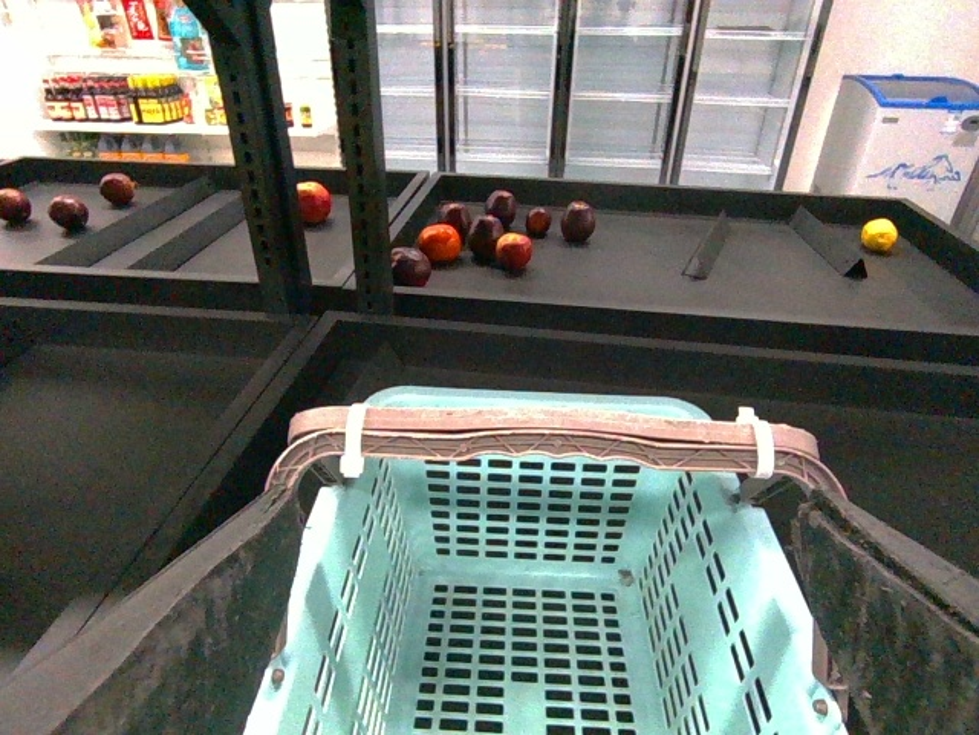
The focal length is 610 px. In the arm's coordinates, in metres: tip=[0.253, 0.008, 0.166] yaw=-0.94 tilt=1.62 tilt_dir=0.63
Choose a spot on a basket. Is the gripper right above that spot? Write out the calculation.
Basket: pixel (461, 415)
Where the gripper would land: below the picture
Offset right in the picture ≈ -0.020 m
Offset up in the picture ≈ 0.177 m
Picture right, in the arm's axes = (cos(yaw), sin(yaw)) = (cos(-0.94), sin(-0.94)) = (0.590, -0.808)
Picture up, in the arm's axes = (-sin(yaw), cos(yaw)) = (0.808, 0.590)
Move = offset right × picture right + offset up × picture up = -0.020 × (0.590, -0.808) + 0.177 × (0.808, 0.590) = (0.131, 0.121) m
Target = tip + move = (0.253, 0.008) + (0.131, 0.121) = (0.384, 0.129) m
Length of the move = √(0.131² + 0.121²) = 0.178 m
Lined up (within 0.02 m)? 0.178 ≥ 0.02, so no
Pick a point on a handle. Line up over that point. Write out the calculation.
Handle: pixel (551, 434)
Where the gripper would land: below the picture
Offset right in the picture ≈ 0.024 m
Offset up in the picture ≈ 0.166 m
Picture right, in the arm's axes = (cos(yaw), sin(yaw)) = (cos(-0.94), sin(-0.94)) = (0.590, -0.808)
Picture up, in the arm's axes = (-sin(yaw), cos(yaw)) = (0.808, 0.590)
Move = offset right × picture right + offset up × picture up = 0.024 × (0.590, -0.808) + 0.166 × (0.808, 0.590) = (0.148, 0.079) m
Target = tip + move = (0.253, 0.008) + (0.148, 0.079) = (0.401, 0.087) m
Length of the move = √(0.148² + 0.079²) = 0.168 m
Lined up already (within 0.02 m)? 0.168 ≥ 0.02, so no
